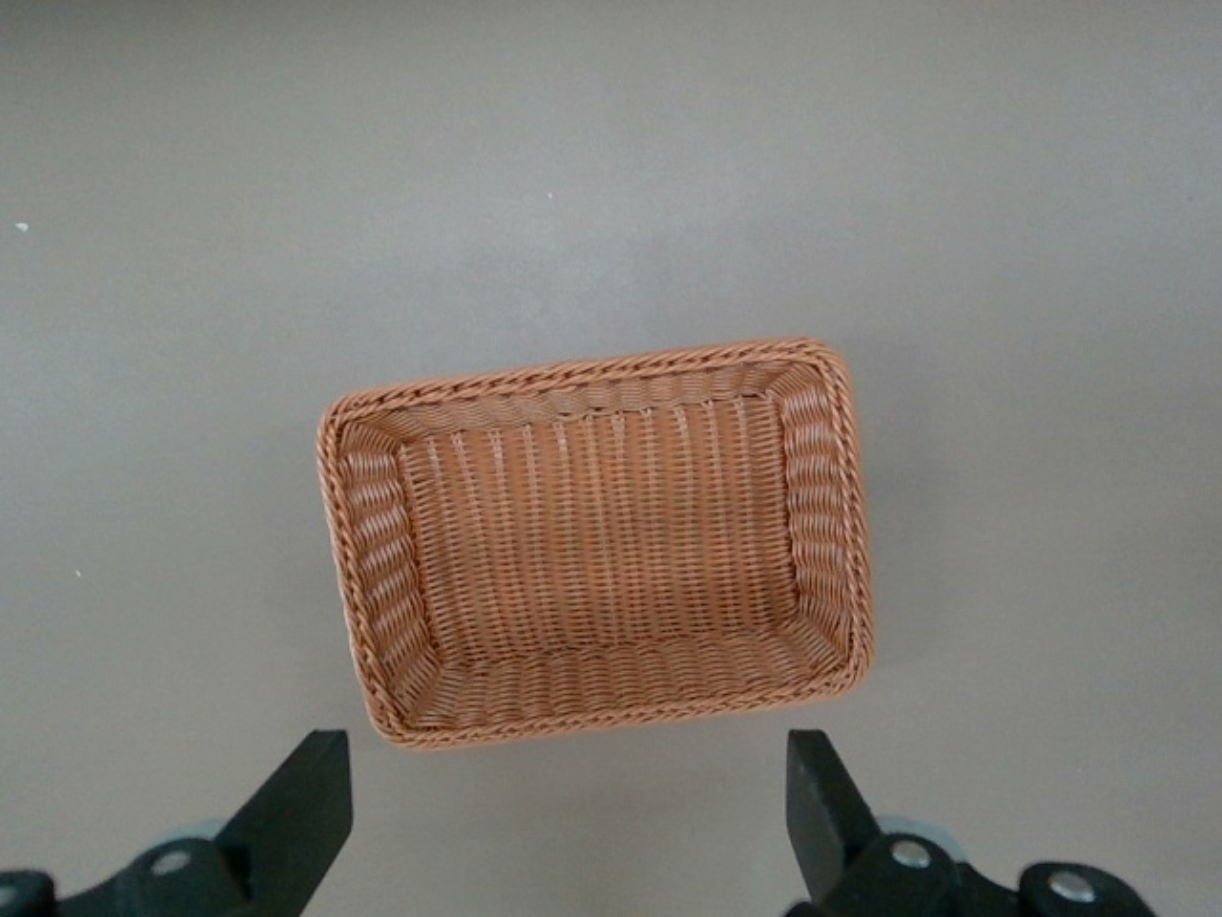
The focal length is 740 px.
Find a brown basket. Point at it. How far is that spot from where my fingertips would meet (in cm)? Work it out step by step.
Where the fingertips would meet: pixel (570, 746), depth ≈ 16.4 cm
Brown basket: pixel (592, 543), depth ≈ 53.6 cm
Ahead = object depth - fingertip depth = 53.6 - 16.4 = 37.2 cm
Right of the fingertips ≈ -0.7 cm
Down from the fingertips ≈ -0.7 cm
Total distance = √(ahead² + right² + down²) = √(37.2² + (-0.7)² + (-0.7)²) = 37.2 cm
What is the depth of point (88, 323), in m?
0.51
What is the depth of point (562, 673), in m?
0.53
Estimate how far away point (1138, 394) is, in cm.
53.9
